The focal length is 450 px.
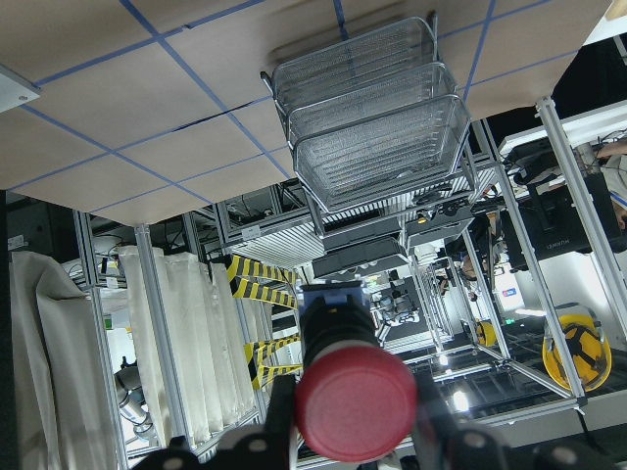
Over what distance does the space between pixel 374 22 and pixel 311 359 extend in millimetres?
644

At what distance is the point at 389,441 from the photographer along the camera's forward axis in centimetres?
13.8

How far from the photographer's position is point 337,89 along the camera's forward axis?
75.6cm

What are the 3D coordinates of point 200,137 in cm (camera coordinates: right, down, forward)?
(-22.8, -19.6, 89.5)

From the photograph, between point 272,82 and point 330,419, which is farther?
point 272,82

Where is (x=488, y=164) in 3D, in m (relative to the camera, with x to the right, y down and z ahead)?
(0.669, -0.279, 1.765)

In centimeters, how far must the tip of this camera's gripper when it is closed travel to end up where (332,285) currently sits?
4.9

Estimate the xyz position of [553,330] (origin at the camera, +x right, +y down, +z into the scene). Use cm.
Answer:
(82.3, 32.6, 157.7)

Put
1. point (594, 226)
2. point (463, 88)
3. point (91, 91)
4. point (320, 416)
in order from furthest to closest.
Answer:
point (594, 226) → point (463, 88) → point (91, 91) → point (320, 416)

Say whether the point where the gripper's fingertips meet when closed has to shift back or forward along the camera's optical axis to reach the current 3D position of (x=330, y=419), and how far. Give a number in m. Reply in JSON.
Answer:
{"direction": "back", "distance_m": 0.026}

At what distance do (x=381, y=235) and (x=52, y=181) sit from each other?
1.362 meters

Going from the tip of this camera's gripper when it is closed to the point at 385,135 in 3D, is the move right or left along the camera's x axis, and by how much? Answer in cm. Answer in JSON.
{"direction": "right", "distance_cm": 9.6}

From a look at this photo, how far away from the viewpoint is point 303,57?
0.691 m

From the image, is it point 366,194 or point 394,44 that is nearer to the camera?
point 394,44

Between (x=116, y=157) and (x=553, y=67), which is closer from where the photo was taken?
(x=116, y=157)

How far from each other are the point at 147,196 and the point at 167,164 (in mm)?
190

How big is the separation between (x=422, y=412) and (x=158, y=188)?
3.473 ft

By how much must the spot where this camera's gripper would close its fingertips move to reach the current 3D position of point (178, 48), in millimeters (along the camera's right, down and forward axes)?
(-202, -318, 466)

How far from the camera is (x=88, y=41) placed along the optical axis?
0.569m

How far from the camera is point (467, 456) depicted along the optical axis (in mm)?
105

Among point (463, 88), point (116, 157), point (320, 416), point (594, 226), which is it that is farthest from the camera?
point (594, 226)

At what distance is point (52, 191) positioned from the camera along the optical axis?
95.7cm

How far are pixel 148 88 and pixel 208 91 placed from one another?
9.4 centimetres

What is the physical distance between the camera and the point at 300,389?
0.136 metres

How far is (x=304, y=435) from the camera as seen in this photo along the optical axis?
136 millimetres

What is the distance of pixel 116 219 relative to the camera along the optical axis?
122.3 centimetres

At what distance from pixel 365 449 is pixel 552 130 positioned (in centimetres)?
120.9
